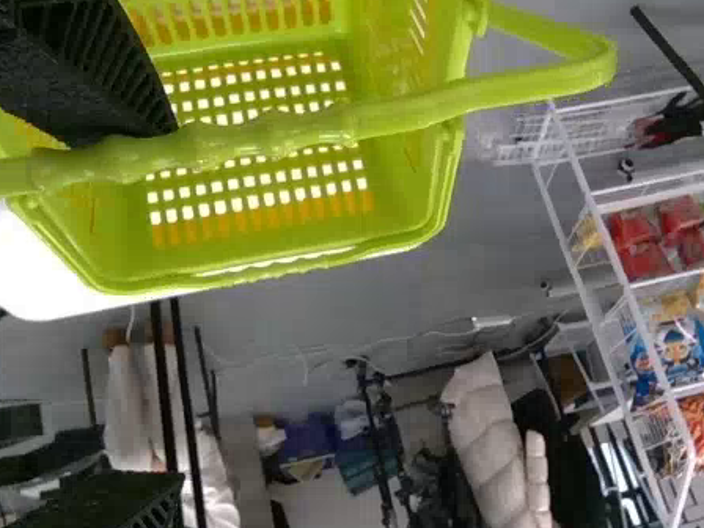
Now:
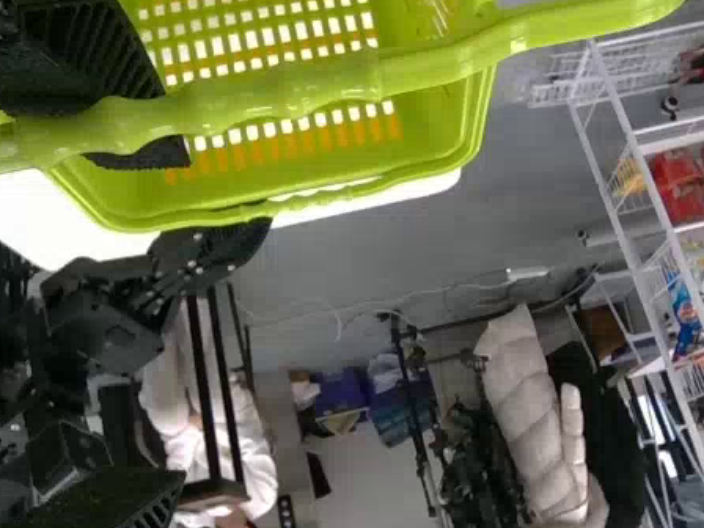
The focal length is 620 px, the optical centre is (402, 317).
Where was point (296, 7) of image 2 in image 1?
[280, 92]
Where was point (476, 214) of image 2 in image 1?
[444, 264]
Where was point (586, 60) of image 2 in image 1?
[548, 124]
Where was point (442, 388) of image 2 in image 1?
[408, 435]
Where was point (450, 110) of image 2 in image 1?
[418, 185]
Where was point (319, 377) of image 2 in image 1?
[285, 423]
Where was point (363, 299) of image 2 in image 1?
[331, 344]
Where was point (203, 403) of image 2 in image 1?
[168, 448]
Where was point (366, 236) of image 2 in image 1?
[336, 284]
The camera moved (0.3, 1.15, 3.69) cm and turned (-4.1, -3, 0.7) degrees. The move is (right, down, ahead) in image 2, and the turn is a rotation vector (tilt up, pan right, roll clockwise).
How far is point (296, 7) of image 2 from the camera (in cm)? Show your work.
Same point in image 1: (280, 92)
Lens distortion: small
Without the rotation = (280, 92) rotated by (4.1, 3, -0.7) degrees = (307, 44)
Parallax in y = 44 - 7 = 37 px
Pixels from centre = 44 - 317 = -273 px
Depth = (focal length * move down - pixels from centre * move ahead) / parallax = (620 * 1.15 - (-273) * 3.69) / 37 = (713 - (-1007.37)) / 37 = 1720.37 / 37 = 46.5 cm
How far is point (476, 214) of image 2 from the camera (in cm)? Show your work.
Same point in image 1: (444, 264)
Lens distortion: small
Without the rotation = (444, 264) rotated by (4.1, 3, -0.7) degrees = (476, 218)
Parallax in y = 218 - 214 = 4 px, too small to triangulate
Depth ~ 267.6 cm
